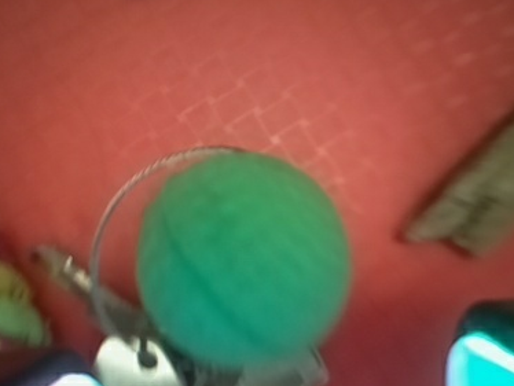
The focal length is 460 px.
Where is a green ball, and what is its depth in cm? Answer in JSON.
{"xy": [245, 256], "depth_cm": 7.4}
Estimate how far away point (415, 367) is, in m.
0.109
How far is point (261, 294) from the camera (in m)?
0.074
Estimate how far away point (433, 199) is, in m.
0.102
